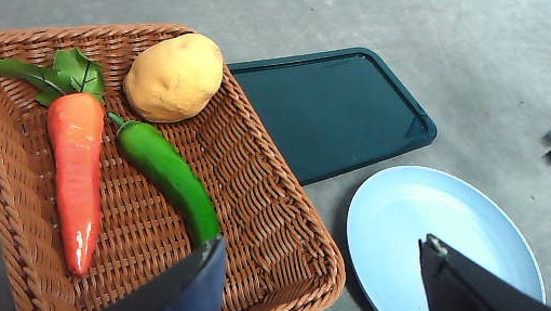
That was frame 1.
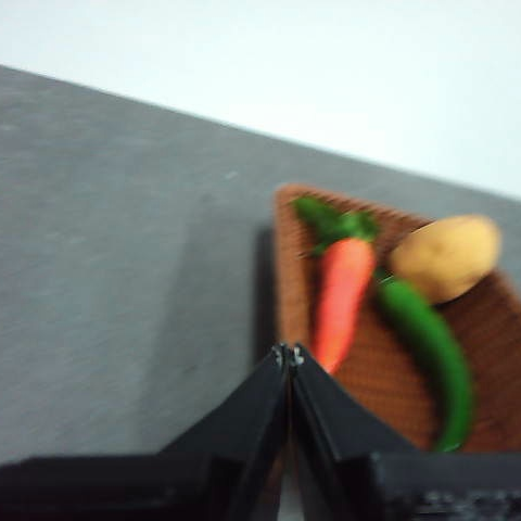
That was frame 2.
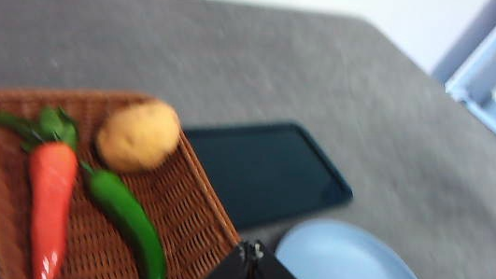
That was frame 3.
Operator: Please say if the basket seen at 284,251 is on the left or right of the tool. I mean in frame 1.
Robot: Left
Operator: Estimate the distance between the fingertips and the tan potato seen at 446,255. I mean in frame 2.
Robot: 11.8 inches
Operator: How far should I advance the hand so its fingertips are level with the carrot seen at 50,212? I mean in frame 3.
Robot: 8.7 inches
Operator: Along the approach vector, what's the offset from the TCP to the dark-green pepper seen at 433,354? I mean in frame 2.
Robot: 7.6 inches
